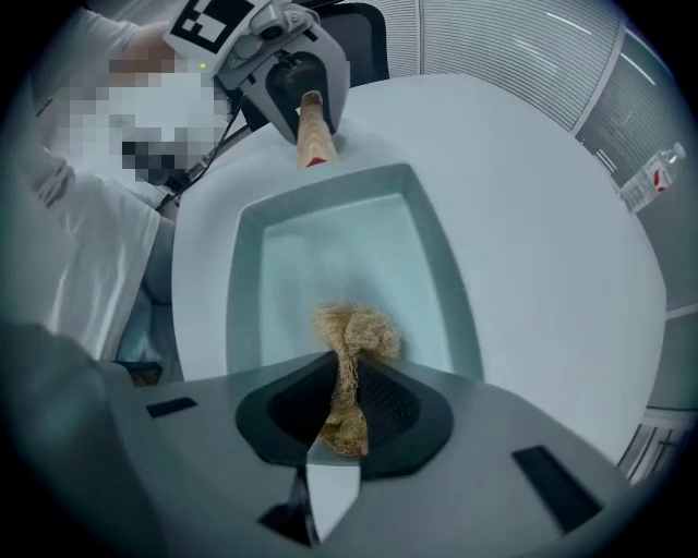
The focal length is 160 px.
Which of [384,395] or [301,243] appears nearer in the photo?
[384,395]

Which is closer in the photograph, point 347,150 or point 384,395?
point 384,395

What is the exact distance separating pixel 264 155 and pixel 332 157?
0.587 ft

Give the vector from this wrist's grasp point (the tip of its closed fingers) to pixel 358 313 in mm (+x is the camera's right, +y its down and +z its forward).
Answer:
(12, -27, 13)

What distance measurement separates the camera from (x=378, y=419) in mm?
74

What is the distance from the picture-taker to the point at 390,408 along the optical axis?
6.5cm

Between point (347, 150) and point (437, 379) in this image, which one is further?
point (347, 150)

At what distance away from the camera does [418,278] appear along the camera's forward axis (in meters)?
0.119

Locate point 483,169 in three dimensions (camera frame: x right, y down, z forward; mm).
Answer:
(149, -122, 138)

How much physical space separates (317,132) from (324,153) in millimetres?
32

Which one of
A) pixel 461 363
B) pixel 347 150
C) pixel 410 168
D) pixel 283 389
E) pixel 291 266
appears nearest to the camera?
pixel 283 389

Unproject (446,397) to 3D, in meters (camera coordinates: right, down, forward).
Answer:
(0.035, 0.044, 0.048)

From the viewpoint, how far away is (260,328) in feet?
0.423

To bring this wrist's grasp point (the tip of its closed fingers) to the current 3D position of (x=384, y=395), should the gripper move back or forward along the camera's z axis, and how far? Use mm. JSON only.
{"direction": "back", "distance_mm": 35}

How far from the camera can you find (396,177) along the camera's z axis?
0.120 meters

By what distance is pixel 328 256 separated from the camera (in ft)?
0.456

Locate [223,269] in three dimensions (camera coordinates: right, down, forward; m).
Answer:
(-0.146, -0.009, 0.160)

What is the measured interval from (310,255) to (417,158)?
160mm

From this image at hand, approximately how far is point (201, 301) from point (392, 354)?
0.212 metres

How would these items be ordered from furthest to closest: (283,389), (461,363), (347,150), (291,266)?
(347,150), (291,266), (461,363), (283,389)

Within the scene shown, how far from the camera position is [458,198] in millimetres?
133

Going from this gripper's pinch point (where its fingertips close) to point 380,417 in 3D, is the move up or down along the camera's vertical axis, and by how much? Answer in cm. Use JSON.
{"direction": "down", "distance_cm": 2.3}

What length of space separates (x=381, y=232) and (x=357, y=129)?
187 mm

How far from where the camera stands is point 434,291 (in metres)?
0.114

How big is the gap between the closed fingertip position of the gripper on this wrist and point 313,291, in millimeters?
55

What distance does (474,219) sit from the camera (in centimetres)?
12.4
